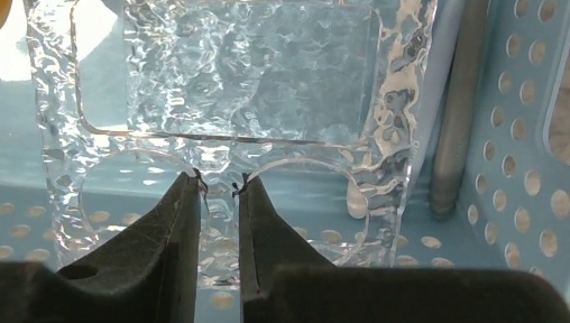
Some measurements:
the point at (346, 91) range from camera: 124mm
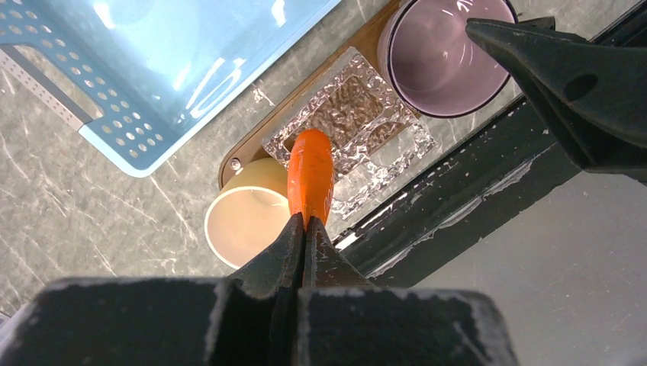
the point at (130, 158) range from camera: 294mm
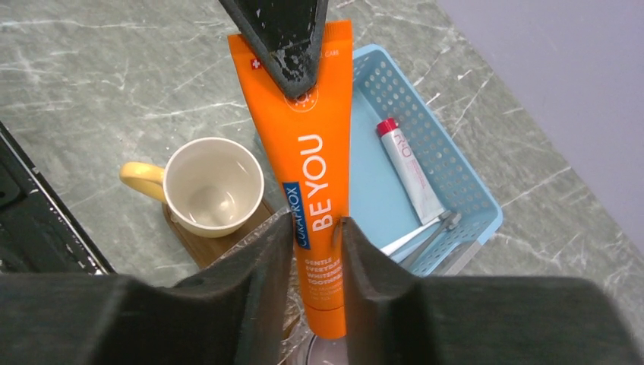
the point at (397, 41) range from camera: 586mm
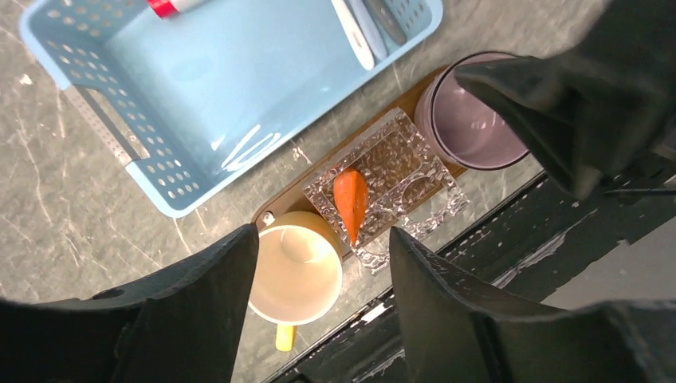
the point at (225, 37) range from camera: 356mm
